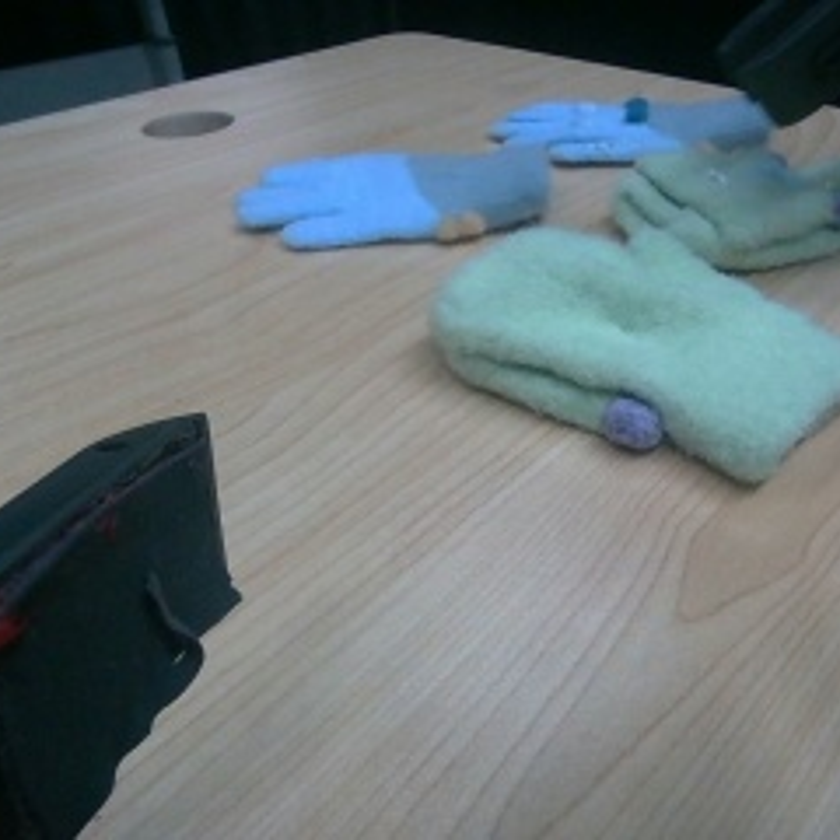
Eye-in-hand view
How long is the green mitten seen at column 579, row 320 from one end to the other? approx. 10.8 centimetres
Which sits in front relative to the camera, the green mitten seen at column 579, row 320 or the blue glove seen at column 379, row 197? the green mitten
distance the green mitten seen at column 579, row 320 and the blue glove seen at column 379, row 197 approx. 14.0 centimetres
